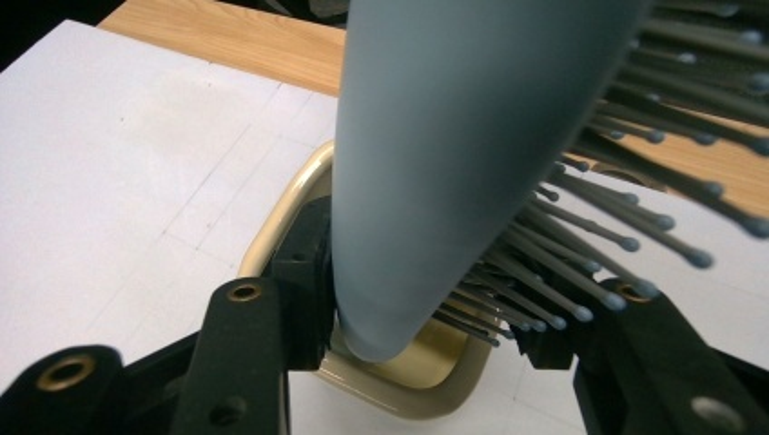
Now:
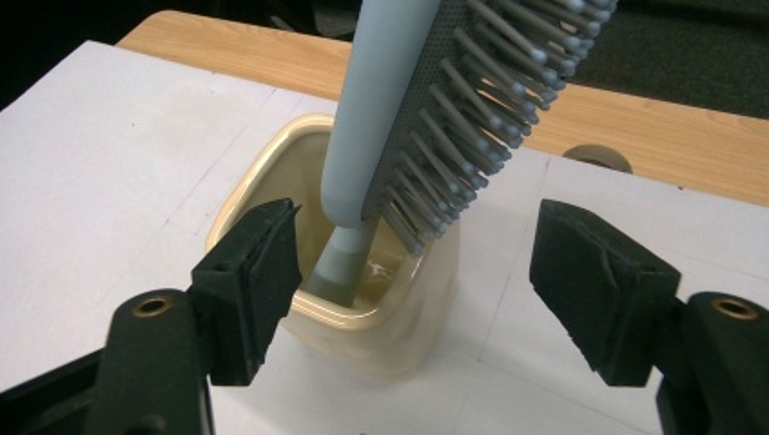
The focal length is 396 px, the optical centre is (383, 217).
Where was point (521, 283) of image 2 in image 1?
hidden
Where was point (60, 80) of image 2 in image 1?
[36, 65]
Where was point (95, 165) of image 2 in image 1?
[80, 165]
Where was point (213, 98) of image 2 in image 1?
[210, 92]
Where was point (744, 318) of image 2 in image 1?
on the gripper
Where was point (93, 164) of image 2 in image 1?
[78, 163]
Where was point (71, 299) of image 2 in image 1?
[58, 320]
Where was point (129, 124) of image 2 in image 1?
[117, 118]
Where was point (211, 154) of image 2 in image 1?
[210, 157]
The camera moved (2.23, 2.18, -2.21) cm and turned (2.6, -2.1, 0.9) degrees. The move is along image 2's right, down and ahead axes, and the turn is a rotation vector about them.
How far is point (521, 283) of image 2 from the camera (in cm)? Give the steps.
Match in image 1: hidden, so can't triangulate
Estimated depth ~ 23.1 cm
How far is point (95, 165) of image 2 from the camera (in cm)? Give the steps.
Match in image 1: (80, 165)
Lens distortion: small
Corrected for the turn = (80, 165) rotated by (-2.6, 2.1, -0.9) degrees = (103, 189)
Disparity in y = 189 - 165 = 24 px
Pixels from centre = 189 - 217 = -28 px
Depth = (focal length * move down - pixels from centre * move ahead) / disparity = (396 * 2.18 - (-28) * (-2.21)) / 24 = (863.28 - 61.88) / 24 = 801.4 / 24 = 33.4 cm
